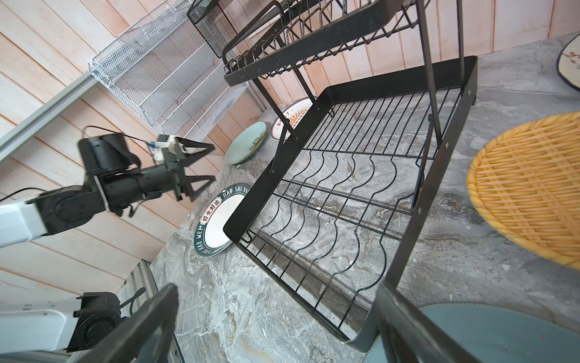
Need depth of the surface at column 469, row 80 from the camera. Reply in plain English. The camera is separated from the surface at column 469, row 80 by 28.5 centimeters.
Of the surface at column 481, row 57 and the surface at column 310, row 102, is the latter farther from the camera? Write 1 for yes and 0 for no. 1
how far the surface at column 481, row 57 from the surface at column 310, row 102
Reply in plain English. The direct distance between the surface at column 481, row 57 and the surface at column 310, row 102 works out to 38.2 centimeters.
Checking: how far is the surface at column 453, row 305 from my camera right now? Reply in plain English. The surface at column 453, row 305 is at a depth of 20.3 centimeters.
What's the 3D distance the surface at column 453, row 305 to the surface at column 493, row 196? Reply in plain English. Going straight from the surface at column 453, row 305 to the surface at column 493, row 196 covers 12.4 centimeters.
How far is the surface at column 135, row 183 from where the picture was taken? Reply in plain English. The scene depth at the surface at column 135, row 183 is 38.1 centimeters.
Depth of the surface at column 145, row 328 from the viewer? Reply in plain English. The depth of the surface at column 145, row 328 is 6.4 centimeters.
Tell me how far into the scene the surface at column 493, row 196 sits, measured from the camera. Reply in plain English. Looking through the camera, the surface at column 493, row 196 is about 22.9 centimeters away.
